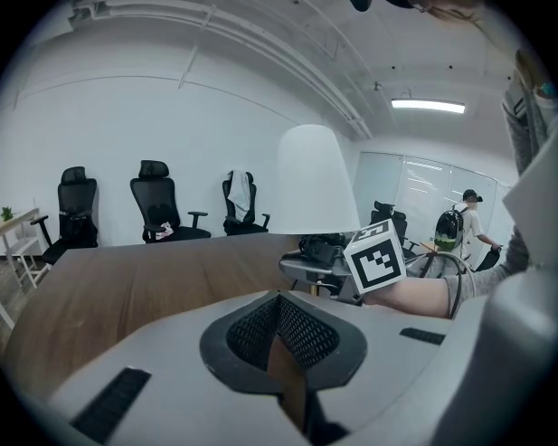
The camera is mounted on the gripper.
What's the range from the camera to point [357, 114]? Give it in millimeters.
1989
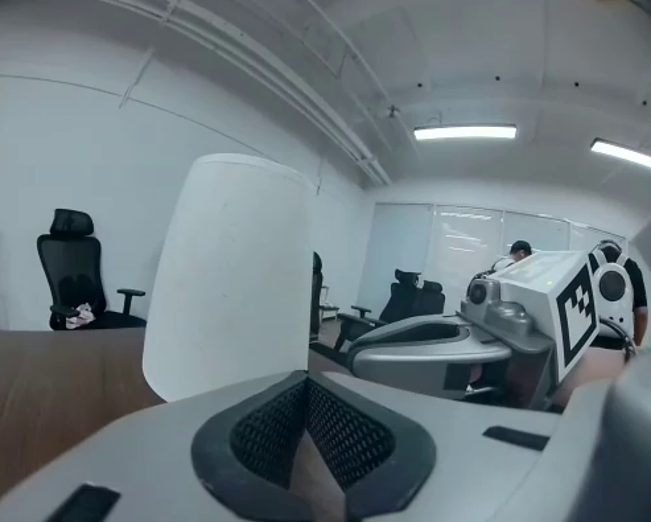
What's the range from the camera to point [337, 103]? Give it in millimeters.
2457
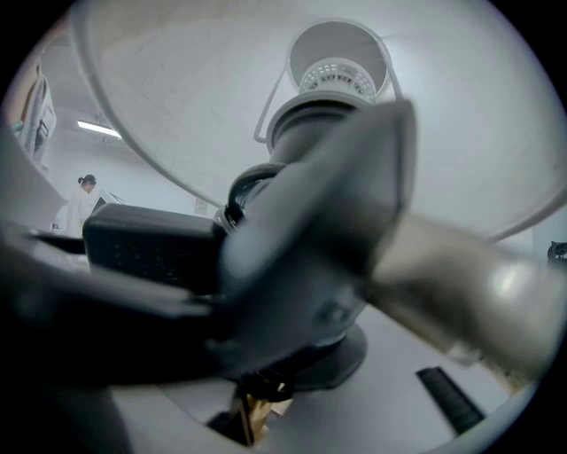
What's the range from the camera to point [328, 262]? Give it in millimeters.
68
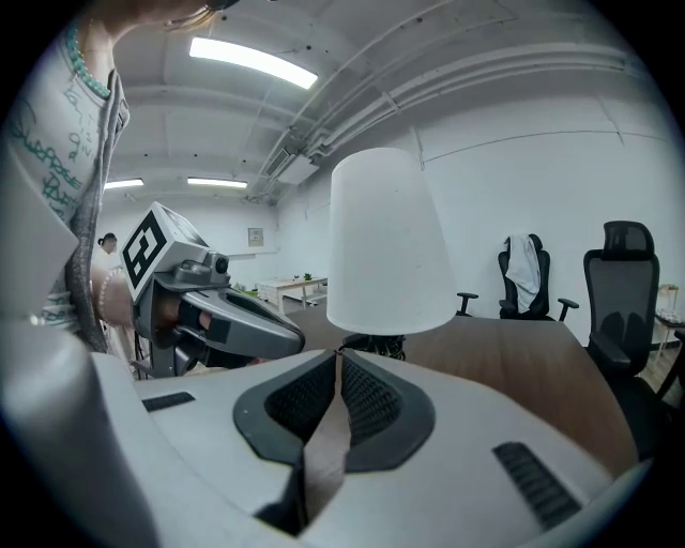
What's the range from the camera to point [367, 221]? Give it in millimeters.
135
